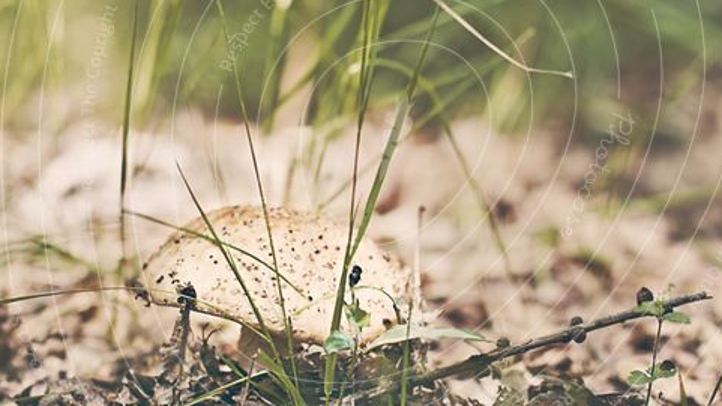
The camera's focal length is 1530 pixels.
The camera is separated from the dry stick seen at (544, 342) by 66.9 centimetres.
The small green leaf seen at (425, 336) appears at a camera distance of 64.7 centimetres.
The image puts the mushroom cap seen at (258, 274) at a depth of 69.4 centimetres.
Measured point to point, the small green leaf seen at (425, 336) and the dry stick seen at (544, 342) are 5.7 centimetres apart.
